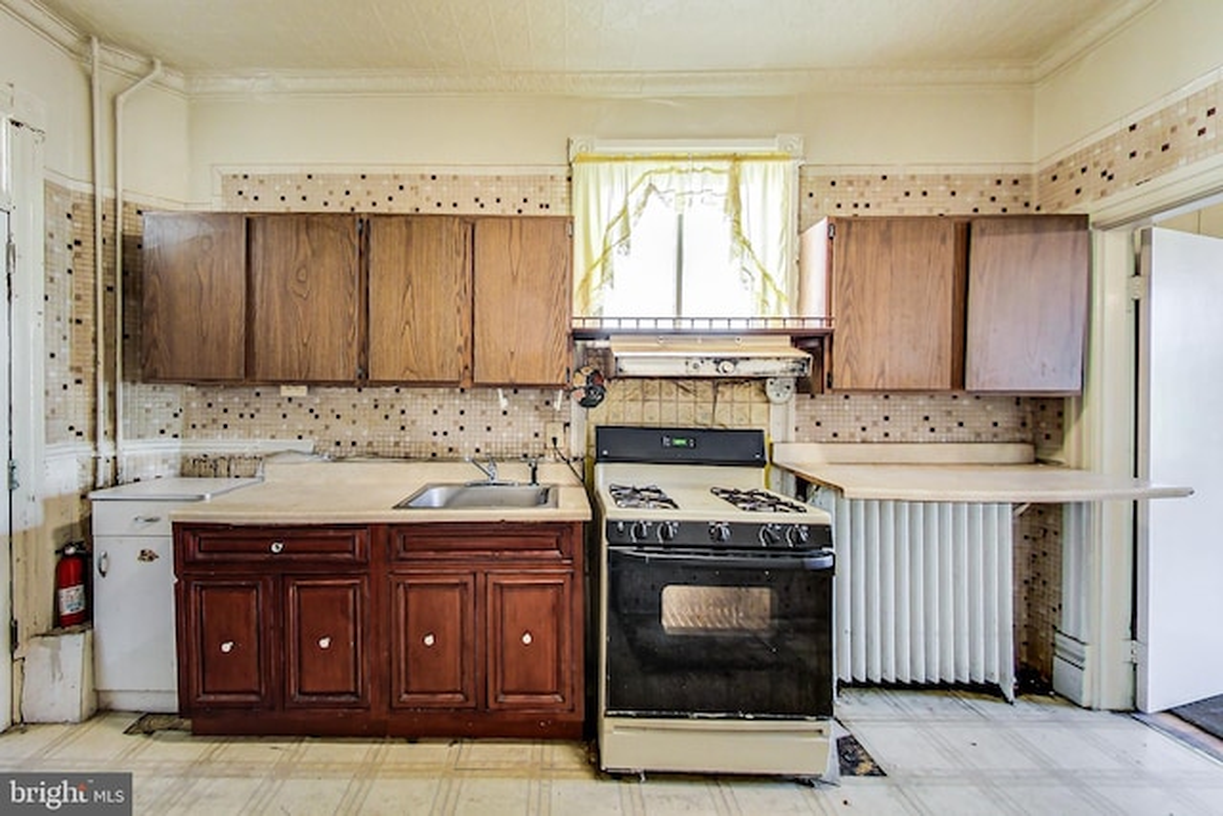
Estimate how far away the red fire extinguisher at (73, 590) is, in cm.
229.1
